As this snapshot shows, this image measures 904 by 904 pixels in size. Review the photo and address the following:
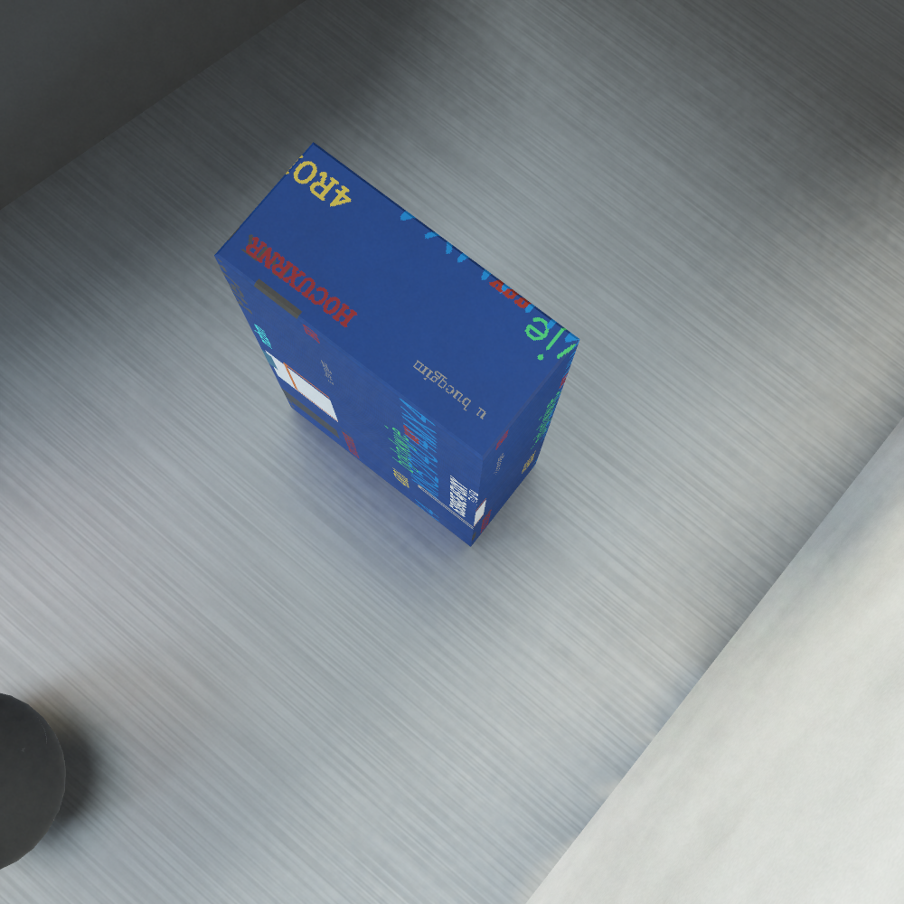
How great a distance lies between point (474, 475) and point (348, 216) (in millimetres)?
73

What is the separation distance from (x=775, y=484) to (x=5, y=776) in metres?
0.282

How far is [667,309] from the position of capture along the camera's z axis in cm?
46.7

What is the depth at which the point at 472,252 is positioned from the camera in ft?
1.547

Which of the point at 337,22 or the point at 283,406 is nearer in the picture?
the point at 283,406

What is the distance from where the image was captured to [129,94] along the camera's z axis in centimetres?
46.8

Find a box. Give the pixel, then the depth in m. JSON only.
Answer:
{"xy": [397, 342], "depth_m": 0.301}

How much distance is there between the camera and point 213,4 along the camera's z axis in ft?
1.495

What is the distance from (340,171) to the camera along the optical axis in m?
0.310

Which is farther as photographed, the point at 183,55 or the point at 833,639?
the point at 183,55

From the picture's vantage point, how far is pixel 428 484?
38.7cm

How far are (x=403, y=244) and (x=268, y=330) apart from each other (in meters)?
0.058

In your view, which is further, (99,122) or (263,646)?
(99,122)

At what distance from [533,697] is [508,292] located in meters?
0.184

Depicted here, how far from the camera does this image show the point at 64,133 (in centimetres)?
46.1

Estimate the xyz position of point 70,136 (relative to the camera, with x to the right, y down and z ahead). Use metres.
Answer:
(-0.144, -0.120, 0.465)

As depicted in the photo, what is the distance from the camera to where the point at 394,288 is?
0.996 feet

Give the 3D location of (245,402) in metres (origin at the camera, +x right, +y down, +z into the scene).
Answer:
(-0.077, -0.018, 0.459)
